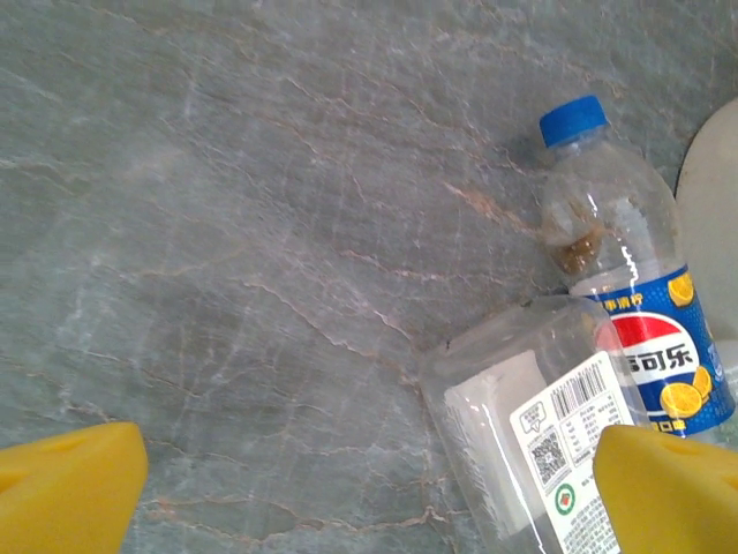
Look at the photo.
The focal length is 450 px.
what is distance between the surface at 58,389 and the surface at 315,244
121 millimetres.

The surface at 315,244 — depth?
216 millimetres.

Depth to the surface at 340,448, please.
213 millimetres.

